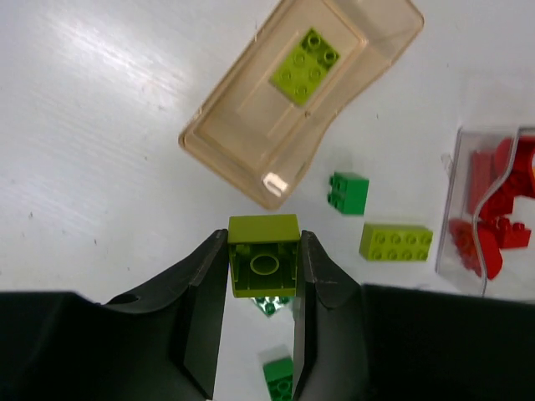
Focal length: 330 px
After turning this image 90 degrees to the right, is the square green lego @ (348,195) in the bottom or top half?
bottom
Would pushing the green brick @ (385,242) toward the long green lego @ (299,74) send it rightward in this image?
no
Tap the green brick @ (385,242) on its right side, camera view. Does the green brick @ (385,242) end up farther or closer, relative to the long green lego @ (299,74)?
closer
